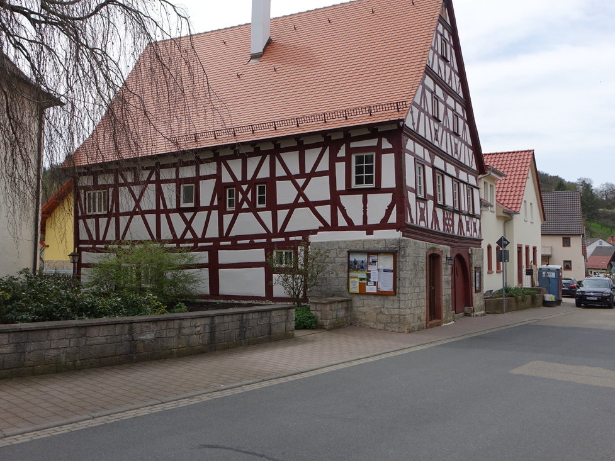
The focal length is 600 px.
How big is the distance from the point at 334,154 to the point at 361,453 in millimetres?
12452

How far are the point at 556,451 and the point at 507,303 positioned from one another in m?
20.8

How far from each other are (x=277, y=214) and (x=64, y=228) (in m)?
9.64

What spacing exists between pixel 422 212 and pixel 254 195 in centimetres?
513

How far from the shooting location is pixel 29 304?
987 cm

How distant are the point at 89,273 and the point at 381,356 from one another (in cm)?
1175

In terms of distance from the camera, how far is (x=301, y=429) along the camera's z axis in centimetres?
615

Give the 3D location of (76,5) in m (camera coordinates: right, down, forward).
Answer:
(-2.79, -2.72, 7.21)

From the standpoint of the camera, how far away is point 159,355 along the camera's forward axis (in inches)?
397

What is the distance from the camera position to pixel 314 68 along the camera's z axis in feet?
65.8

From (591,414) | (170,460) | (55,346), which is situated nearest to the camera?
(170,460)

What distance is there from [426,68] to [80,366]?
1399 cm

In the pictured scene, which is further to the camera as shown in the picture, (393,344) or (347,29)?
(347,29)

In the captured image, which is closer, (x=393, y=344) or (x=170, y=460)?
(x=170, y=460)

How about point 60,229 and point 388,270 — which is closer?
point 60,229

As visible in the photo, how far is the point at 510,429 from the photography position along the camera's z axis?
6.29 meters

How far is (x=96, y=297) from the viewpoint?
11468 mm

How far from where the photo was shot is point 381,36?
19.7m

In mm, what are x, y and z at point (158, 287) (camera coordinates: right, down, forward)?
(-4345, 1651, 17760)

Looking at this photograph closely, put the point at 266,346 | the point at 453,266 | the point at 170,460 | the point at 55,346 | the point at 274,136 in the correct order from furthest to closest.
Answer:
1. the point at 453,266
2. the point at 274,136
3. the point at 266,346
4. the point at 55,346
5. the point at 170,460

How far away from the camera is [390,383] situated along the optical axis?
8864 millimetres

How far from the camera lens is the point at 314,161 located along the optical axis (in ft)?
57.5

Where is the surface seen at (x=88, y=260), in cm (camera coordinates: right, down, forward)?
(-795, 109, 2201)
